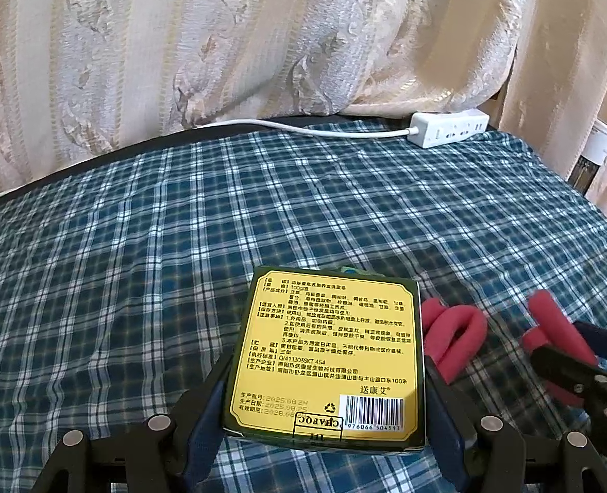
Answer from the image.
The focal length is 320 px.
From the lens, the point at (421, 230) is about 0.266 m away.
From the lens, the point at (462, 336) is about 0.166 m away.
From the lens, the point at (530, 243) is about 0.258 m away.
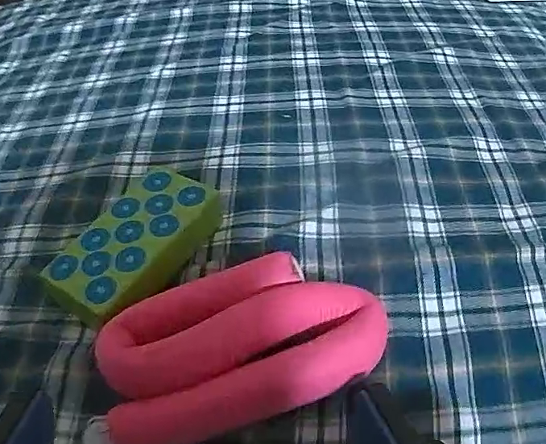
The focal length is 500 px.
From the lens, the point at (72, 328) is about 0.150 m away.
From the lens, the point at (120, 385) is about 0.121 m away.
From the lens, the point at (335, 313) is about 0.129 m away.
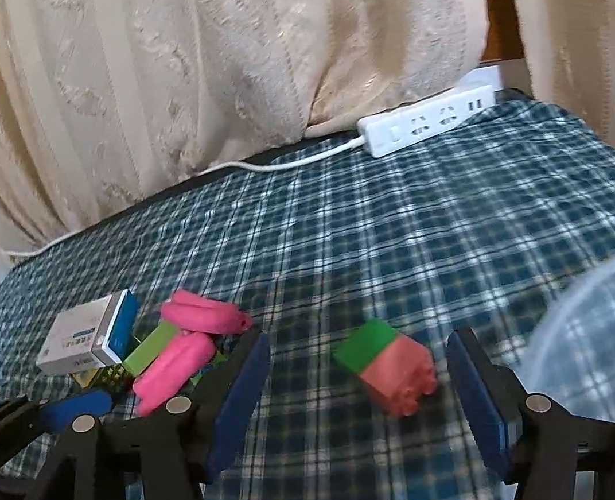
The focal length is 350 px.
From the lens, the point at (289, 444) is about 0.176 m away.
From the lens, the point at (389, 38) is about 0.363 m away.
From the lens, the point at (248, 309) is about 0.274 m away.
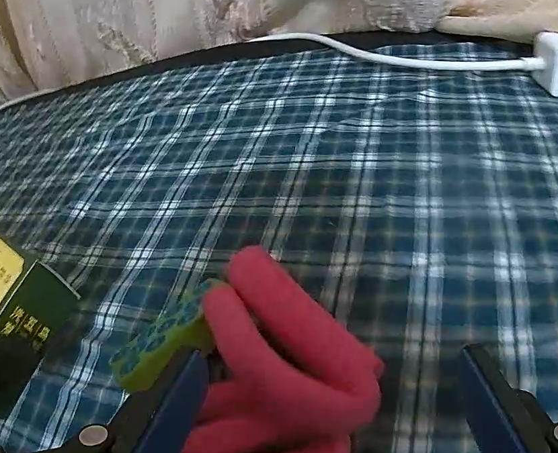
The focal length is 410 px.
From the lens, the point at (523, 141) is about 0.221 m away.
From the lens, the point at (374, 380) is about 0.117 m away.
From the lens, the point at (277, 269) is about 0.155 m away.
